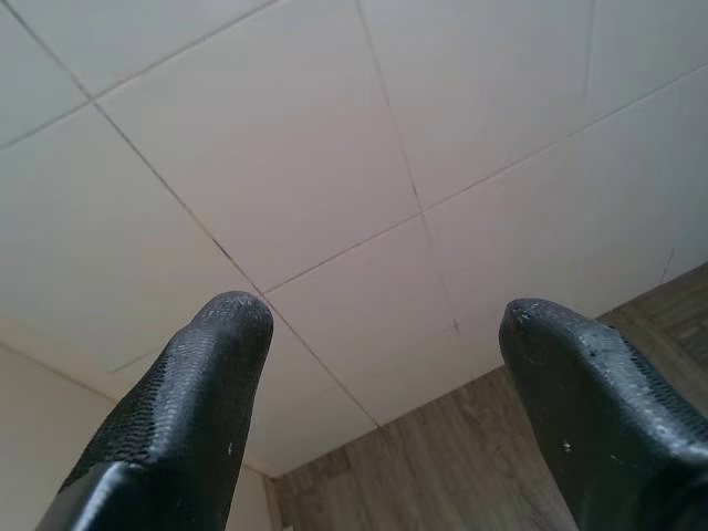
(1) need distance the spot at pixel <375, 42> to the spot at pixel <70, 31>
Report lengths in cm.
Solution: 21 cm
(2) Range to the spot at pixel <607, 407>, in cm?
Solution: 6 cm or so.
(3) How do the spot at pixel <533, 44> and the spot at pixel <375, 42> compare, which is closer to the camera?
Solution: That's the spot at pixel <375, 42>.
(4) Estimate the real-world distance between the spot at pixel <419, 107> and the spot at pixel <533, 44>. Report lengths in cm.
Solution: Best guess: 12 cm.
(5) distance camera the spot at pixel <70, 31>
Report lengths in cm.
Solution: I'd estimate 29 cm.
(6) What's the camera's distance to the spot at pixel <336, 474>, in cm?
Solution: About 92 cm from the camera.
